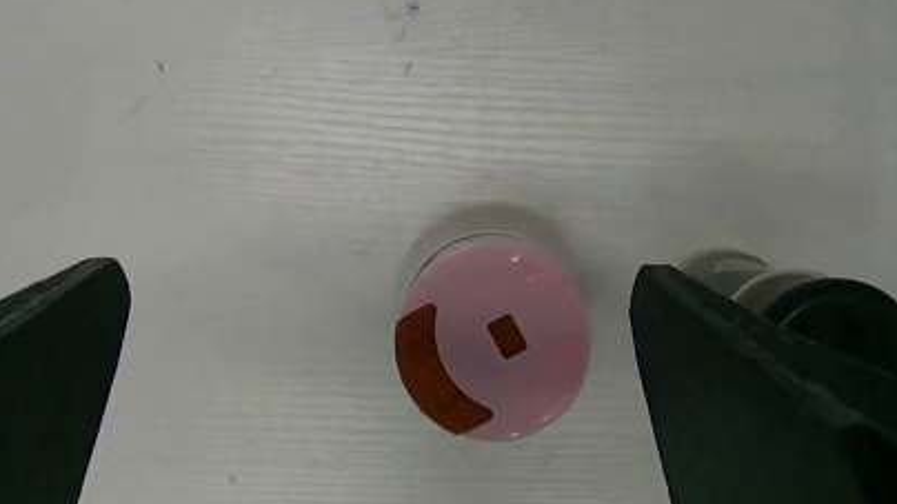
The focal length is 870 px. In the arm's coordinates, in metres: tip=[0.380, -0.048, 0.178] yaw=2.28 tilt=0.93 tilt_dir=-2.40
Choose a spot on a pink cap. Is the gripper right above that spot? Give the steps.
Pink cap: pixel (491, 331)
Spot straight below the gripper: (420, 250)
Offset right in the picture ≈ 0.021 m
Offset up in the picture ≈ -0.015 m
Picture right, in the arm's axes = (cos(yaw), sin(yaw)) = (cos(2.28), sin(2.28)) = (-0.651, 0.759)
Picture up, in the arm's axes = (-sin(yaw), cos(yaw)) = (-0.759, -0.651)
Move = offset right × picture right + offset up × picture up = 0.021 × (-0.651, 0.759) + (-0.015) × (-0.759, -0.651) = (-0.002, 0.026) m
Goal = tip + move = (0.380, -0.048) + (-0.002, 0.026) = (0.378, -0.022) m
Length of the move = √((-0.002)² + 0.026²) = 0.026 m
Lined up (within 0.02 m)? 0.026 ≥ 0.02, so no
